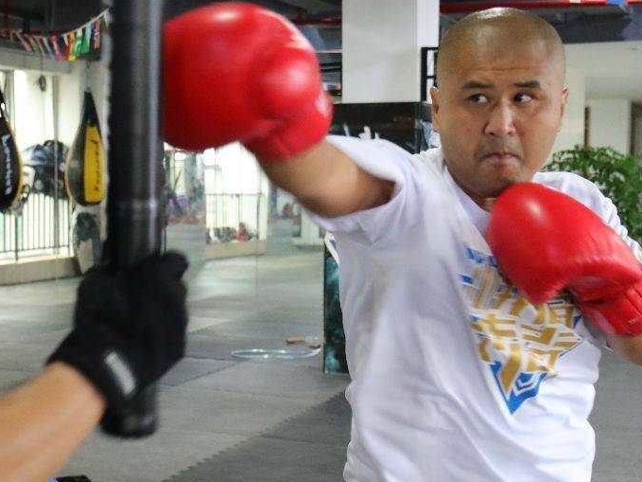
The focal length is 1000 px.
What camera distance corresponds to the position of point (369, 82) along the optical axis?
6.64m

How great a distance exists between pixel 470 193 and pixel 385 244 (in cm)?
22

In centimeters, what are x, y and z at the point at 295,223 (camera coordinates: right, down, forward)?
(-38, -25, 1477)

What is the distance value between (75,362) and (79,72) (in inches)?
496

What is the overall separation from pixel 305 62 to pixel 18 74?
1217 centimetres

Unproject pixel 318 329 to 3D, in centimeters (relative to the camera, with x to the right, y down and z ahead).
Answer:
(-3, 75, 860)

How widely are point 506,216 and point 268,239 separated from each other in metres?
13.9

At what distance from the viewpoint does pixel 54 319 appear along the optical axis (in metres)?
8.84

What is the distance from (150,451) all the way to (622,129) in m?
15.3

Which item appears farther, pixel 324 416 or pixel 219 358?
pixel 219 358

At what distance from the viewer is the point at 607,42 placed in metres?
11.4

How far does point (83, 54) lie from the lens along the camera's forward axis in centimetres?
1216

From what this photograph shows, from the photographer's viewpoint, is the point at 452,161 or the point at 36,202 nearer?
the point at 452,161

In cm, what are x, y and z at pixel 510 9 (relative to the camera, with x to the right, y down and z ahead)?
(32, -39, 171)

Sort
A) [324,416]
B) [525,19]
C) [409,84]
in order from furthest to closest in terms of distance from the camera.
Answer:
[409,84] > [324,416] > [525,19]

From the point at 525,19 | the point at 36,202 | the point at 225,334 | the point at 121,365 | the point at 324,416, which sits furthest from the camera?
the point at 36,202

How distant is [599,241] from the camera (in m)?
1.54

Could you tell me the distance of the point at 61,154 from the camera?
482 inches

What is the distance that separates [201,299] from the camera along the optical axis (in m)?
10.7

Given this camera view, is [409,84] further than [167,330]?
Yes

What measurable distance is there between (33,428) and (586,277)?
94 centimetres

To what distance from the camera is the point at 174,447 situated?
476 cm

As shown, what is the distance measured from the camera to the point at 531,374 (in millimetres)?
1501
